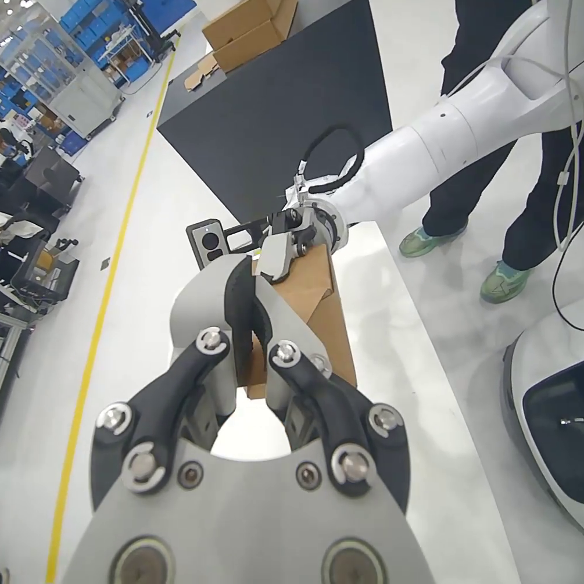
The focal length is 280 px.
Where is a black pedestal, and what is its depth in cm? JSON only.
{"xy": [242, 131], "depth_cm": 95.1}
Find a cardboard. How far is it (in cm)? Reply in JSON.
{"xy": [310, 290], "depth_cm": 16.2}
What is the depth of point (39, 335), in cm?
258.0
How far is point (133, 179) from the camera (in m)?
3.101
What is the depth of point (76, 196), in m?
3.934
